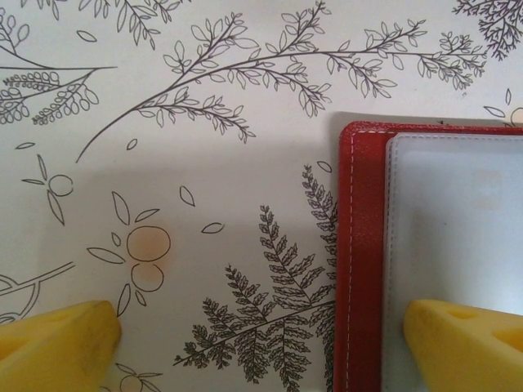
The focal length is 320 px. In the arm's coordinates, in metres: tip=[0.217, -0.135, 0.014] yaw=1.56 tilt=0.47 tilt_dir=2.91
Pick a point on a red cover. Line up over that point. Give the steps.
Red cover: pixel (364, 139)
Going straight down, the gripper lands at: (268, 307)
Gap right in the image ~ 0.028 m
Gap up in the image ~ 0.051 m
Image right, in the arm's axes = (cos(yaw), sin(yaw)) = (cos(1.56), sin(1.56)) = (0.011, 1.000)
Image up, in the arm's axes = (-sin(yaw), cos(yaw)) = (-1.000, 0.011)
Move = gap right * image right + gap up * image up = 0.028 * (0.011, 1.000) + 0.051 * (-1.000, 0.011) = (-0.051, 0.029) m
Goal = tip + move = (0.217, -0.135) + (-0.051, 0.029) = (0.166, -0.106) m
Length of the move = sqrt((-0.051)**2 + 0.029**2) = 0.059 m
Lined up already (within 0.02 m)? 0.059 >= 0.02, so no
